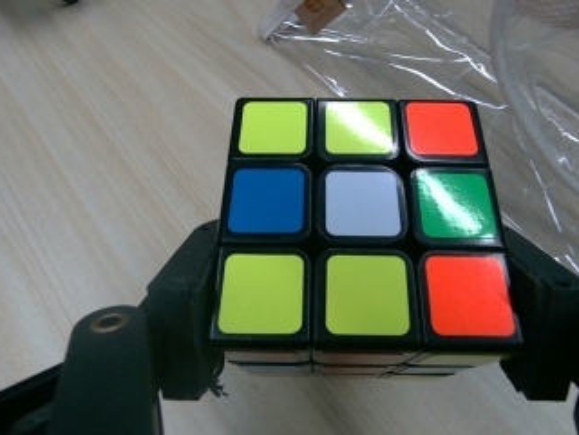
Input: What is the distance between the camera and point x=474, y=263? Round it. Answer in a sentence.
Output: I'd estimate 7cm.
Input: Distance of point x=346, y=243 from camera < 17cm?
Output: Yes
Input: Which lies at the greater depth: point x=404, y=265 or point x=576, y=165? Answer in a sentence.
Output: It's point x=576, y=165.
Input: checking depth order, point x=485, y=312 or point x=56, y=140 nearer the camera? Tell me briefly.
Output: Should be point x=485, y=312.
Input: Tell me the distance between the camera and the scrambled puzzle cube seen at x=366, y=222. Round it. Tell me briefly.
Output: Estimated at 7cm.
Input: I need the actual distance from point x=485, y=312 to point x=346, y=243, not the on-screen one. Round it. Answer in a sentence.
Output: I get 3cm.
